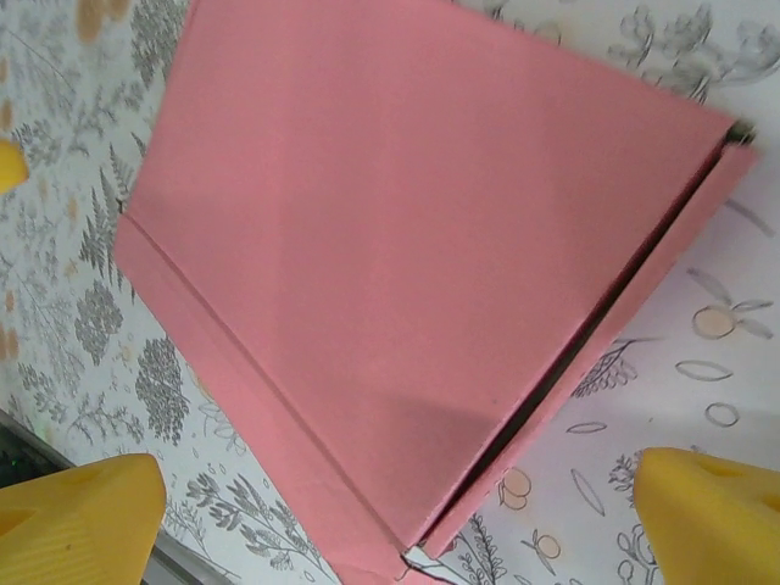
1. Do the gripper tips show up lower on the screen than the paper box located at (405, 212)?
Yes.
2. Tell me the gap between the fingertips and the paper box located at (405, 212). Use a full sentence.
The straight-line distance between the gripper tips and the paper box located at (405, 212) is 3in.
